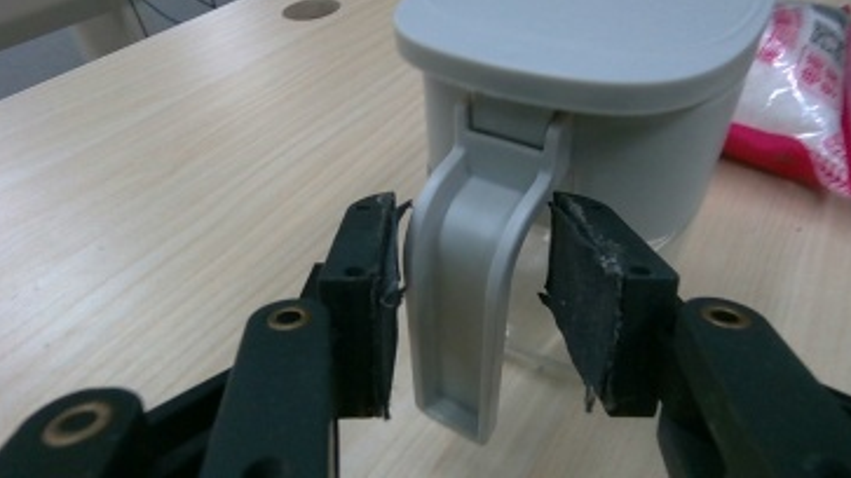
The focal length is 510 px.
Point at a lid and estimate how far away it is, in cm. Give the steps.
Pixel: (584, 19)
Edge pixels: (400, 6), (760, 32)
Span in pixels = sqrt((760 - 400)**2 + (32 - 6)**2) = 361 px
True span ~ 7.1 cm
Distance from the camera = focal length * true span / span in pixels = 510 * 7.1 / 361 = 10.0 cm
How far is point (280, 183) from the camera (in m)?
0.25
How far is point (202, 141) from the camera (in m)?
0.28
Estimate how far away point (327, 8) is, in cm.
42.7
